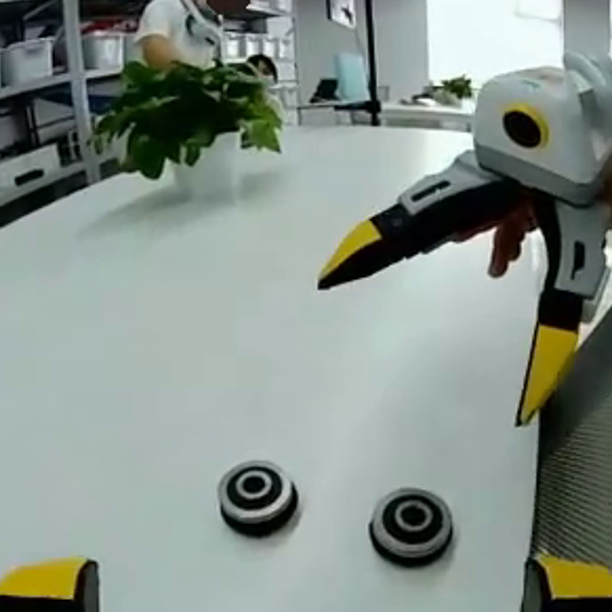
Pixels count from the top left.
Which way should the gripper drift, left or right, to steer clear of the plant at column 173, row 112?
Answer: right
Which of the image's two halves, left or right, should you print if you want the plant out of the print?
Answer: right
